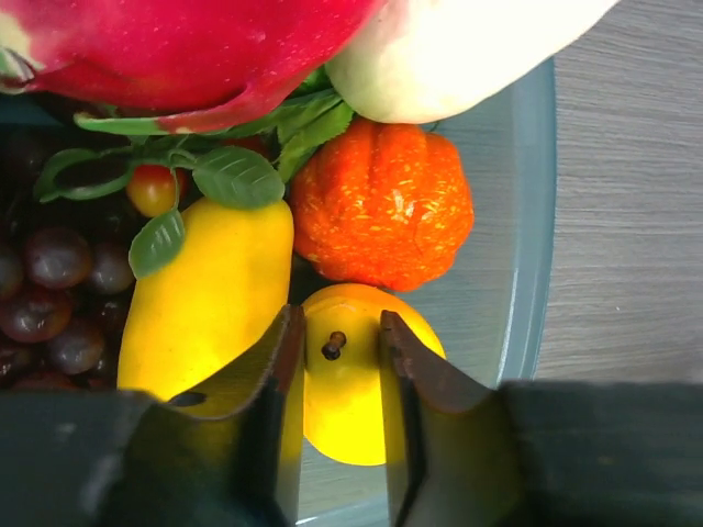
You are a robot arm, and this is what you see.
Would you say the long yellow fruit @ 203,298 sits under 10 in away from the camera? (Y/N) Y.
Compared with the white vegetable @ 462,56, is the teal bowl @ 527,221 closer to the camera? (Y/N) N.
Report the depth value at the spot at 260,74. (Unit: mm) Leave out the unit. 95
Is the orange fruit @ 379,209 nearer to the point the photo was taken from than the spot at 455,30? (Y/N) N.
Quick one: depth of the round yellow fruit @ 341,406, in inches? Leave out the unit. 5.8
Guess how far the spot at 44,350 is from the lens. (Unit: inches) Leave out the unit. 5.7
